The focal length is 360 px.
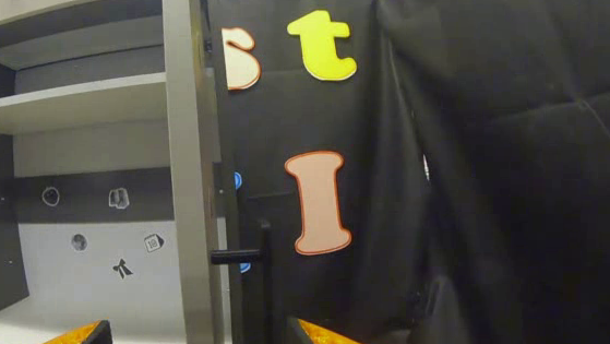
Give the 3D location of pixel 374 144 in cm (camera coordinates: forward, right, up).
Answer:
(99.2, 20.4, 8.7)

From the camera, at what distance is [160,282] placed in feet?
1.950

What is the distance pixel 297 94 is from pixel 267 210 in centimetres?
36.2

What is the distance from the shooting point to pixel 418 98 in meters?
0.928

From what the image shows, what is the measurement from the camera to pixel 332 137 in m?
0.948

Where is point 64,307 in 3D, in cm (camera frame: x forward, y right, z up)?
(54.4, -47.2, -32.6)

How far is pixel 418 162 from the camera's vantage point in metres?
0.943

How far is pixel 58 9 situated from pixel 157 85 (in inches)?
9.06

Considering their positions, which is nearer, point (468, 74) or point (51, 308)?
point (51, 308)

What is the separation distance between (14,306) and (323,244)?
76.6 centimetres

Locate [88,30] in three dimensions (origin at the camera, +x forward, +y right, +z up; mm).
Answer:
(464, -344, 283)

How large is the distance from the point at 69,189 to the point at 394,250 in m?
0.823

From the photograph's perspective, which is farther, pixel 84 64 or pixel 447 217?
pixel 447 217

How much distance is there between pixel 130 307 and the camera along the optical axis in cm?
57.4

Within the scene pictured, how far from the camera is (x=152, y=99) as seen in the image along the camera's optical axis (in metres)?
0.449

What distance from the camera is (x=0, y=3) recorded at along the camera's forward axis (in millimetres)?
342

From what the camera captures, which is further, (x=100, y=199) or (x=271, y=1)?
(x=271, y=1)

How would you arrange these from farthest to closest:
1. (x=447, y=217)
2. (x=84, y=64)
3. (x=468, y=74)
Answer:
(x=447, y=217) > (x=468, y=74) > (x=84, y=64)

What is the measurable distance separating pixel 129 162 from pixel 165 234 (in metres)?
0.173

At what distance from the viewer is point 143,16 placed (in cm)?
46.8

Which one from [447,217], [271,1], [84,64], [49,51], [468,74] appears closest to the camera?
[49,51]

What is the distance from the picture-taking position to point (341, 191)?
0.937 metres

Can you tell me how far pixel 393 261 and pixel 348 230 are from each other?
0.538ft
